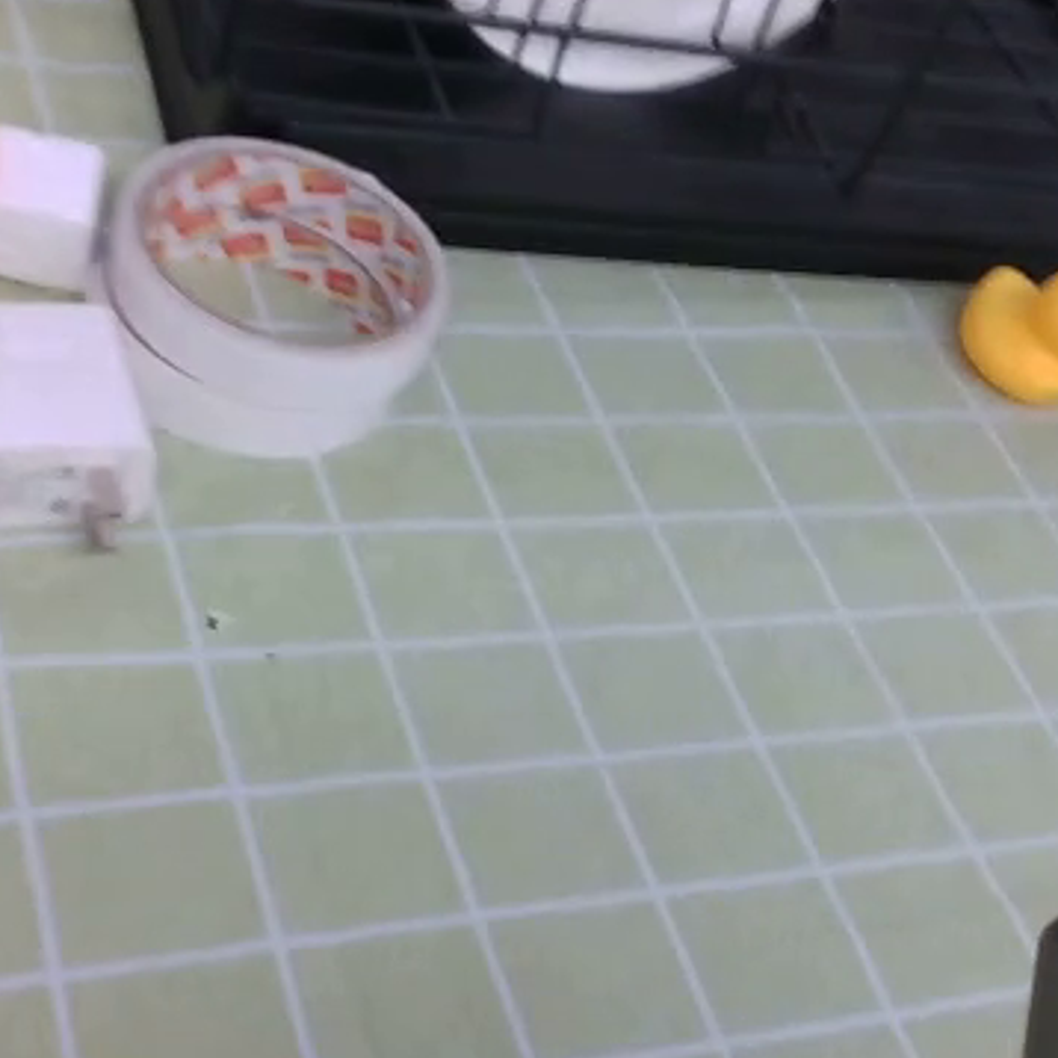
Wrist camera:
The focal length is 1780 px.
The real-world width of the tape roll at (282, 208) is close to 4 in.
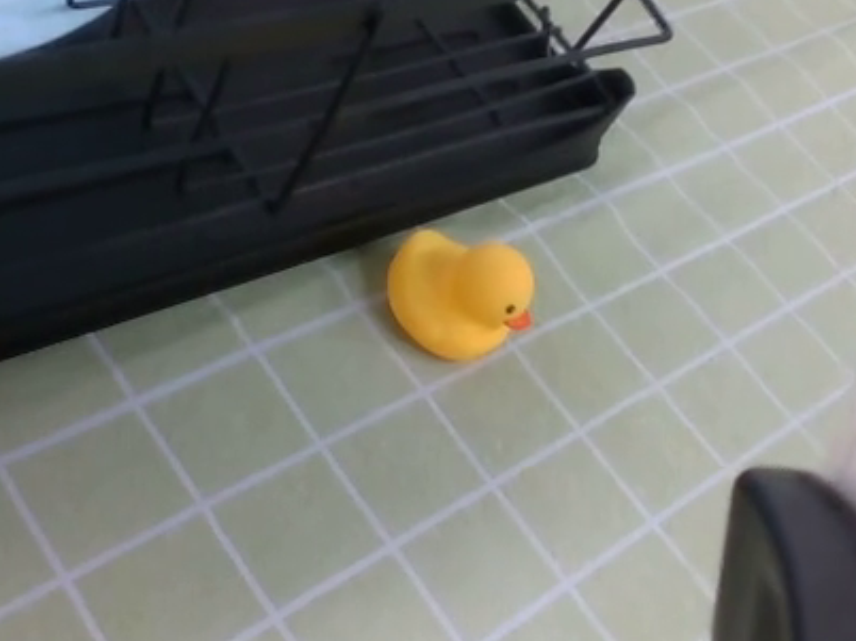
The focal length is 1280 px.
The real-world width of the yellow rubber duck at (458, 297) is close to 2 in.
